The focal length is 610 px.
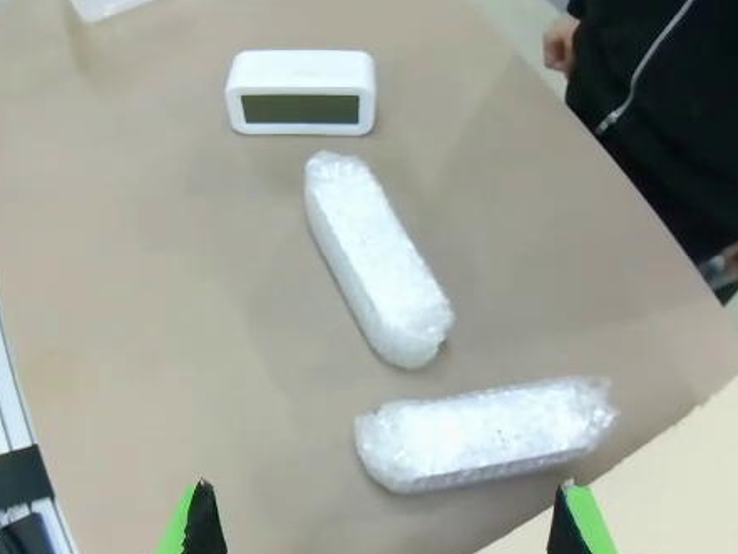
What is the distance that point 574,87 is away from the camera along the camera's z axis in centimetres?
69.8

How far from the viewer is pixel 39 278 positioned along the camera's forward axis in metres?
0.50

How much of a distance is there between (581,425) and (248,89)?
388 millimetres

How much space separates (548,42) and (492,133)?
29.8 cm

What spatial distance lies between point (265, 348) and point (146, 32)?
427 mm

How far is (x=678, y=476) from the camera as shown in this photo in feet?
1.06

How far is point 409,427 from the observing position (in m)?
0.37

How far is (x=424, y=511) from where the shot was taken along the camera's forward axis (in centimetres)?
42.6

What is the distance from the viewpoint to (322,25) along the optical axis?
0.65 metres

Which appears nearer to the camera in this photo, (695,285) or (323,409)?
(323,409)

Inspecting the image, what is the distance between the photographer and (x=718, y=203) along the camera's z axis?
0.57m

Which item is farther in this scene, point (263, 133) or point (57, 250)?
point (263, 133)

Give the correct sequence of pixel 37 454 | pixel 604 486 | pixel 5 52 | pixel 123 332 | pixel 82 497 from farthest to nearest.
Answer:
1. pixel 5 52
2. pixel 37 454
3. pixel 123 332
4. pixel 82 497
5. pixel 604 486

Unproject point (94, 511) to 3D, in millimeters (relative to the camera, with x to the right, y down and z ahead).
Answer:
(-214, 179, 415)

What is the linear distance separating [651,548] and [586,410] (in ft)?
0.34

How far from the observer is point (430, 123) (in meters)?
0.59

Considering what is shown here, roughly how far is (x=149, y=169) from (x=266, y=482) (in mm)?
318

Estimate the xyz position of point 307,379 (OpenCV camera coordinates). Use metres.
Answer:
(-0.048, 0.080, 0.469)

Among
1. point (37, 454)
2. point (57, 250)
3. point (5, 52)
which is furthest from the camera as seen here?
point (5, 52)

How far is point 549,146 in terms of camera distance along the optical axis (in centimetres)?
58.2

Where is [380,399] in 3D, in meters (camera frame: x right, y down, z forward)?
(0.009, 0.094, 0.464)

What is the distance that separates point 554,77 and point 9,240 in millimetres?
1714

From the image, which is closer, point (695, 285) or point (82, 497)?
point (82, 497)
